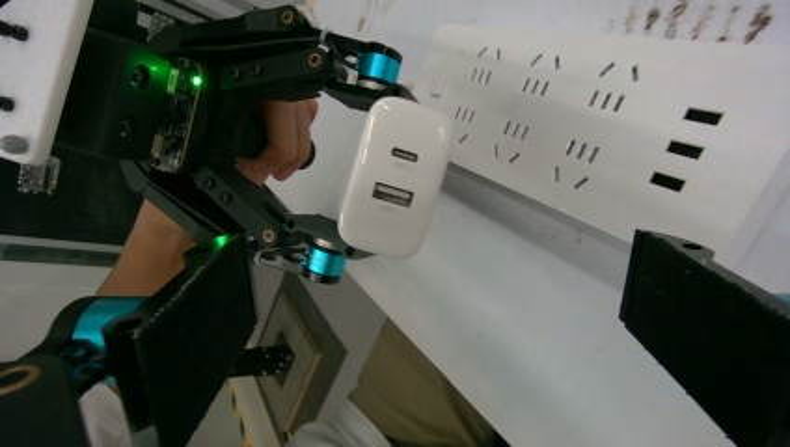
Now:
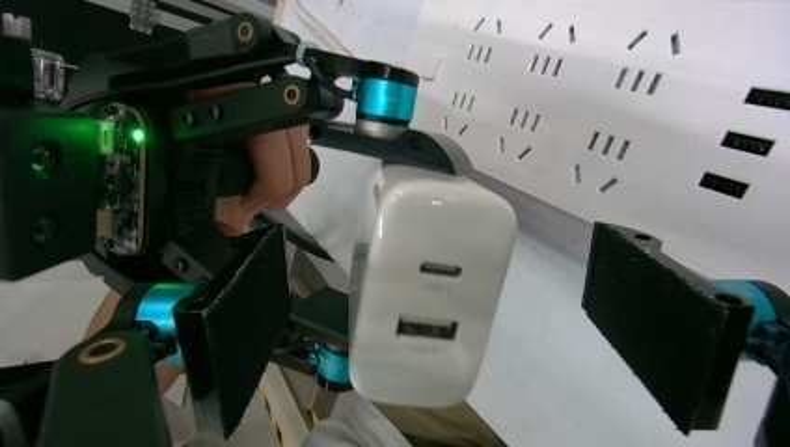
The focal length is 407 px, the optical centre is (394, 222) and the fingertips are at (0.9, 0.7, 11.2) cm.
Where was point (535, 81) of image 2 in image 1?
[526, 99]
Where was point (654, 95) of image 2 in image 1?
[618, 112]
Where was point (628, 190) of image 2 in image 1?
[596, 187]
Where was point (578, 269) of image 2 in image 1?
[558, 262]
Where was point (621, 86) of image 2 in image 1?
[593, 104]
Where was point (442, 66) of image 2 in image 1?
[448, 85]
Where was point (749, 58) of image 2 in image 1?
[688, 86]
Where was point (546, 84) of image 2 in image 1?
[535, 102]
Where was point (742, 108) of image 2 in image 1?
[681, 123]
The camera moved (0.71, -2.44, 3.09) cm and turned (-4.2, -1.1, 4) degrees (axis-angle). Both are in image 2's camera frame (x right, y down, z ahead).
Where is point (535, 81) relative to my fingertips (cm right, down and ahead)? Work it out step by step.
Match in image 1: (526, 99)
Lens distortion: small
With the camera's turn undone = (526, 99) rotated by (4.2, 1.1, -4) degrees = (528, 55)
Disparity in y = 55 − 81 = -26 px
Pixels from centre = 55 − 222 = -167 px
Depth = (focal length × move down − pixels from centre × move ahead) ÷ disparity = (407 × (-2.44) − (-167) × 3.09) ÷ (-26) = (-993.08 − (-516.03)) ÷ (-26) = -477.05 ÷ (-26) = 18.3 cm
Right of the camera = (x − centre x) × depth ÷ focal length = (535 − 394) × 18.3 ÷ 407 = 6.3 cm
Down from the camera = (y − centre y) × depth ÷ focal length = (81 − 222) × 18.3 ÷ 407 = -6.3 cm
From the fingertips = (right, down, depth) − fingertips = (6.3, -6.3, 18.3) − (0.9, 0.7, 11.2) = (5.4, -7.0, 7.1) cm
Between the fingers? no
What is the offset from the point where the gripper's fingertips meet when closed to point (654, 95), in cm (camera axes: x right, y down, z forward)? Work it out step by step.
Match in image 1: (618, 112)
Lens distortion: small
With the camera's turn undone = (618, 112) rotated by (4.2, 1.1, -4) degrees = (624, 62)
Disparity in y = 62 − 95 = -33 px
Pixels from centre = 62 − 222 = -160 px
Depth = (focal length × move down − pixels from centre × move ahead) ÷ disparity = (407 × (-2.44) − (-160) × 3.09) ÷ (-33) = (-993.08 − (-494.4)) ÷ (-33) = -498.68 ÷ (-33) = 15.1 cm
Right of the camera ≈ 9.8 cm
Down from the camera ≈ -4.8 cm
From the fingertips = (right, down, depth) − fingertips = (9.8, -4.8, 15.1) − (0.9, 0.7, 11.2) = (8.9, -5.5, 3.9) cm
Between the fingers? no
